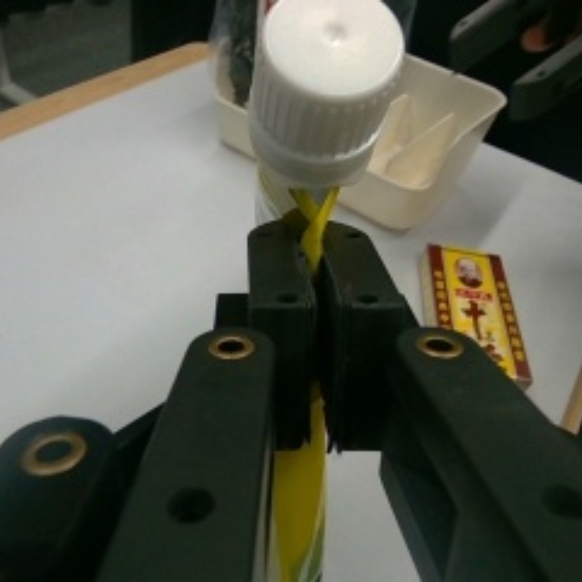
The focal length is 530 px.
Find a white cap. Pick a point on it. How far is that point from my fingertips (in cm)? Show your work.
Where the fingertips would meet: pixel (294, 268), depth ≈ 10.8 cm
White cap: pixel (331, 47), depth ≈ 8.5 cm
Ahead = object depth − fingertip depth = 8.5 − 10.8 = -2.3 cm
Right of the fingertips ≈ 0.5 cm
Down from the fingertips ≈ -3.5 cm
Distance = √(ahead² + right² + down²) = √((-2.3)² + 0.5² + (-3.5)²) = 4.2 cm
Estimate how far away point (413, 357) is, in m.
0.07
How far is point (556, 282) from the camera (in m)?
0.44
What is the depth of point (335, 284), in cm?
9.1
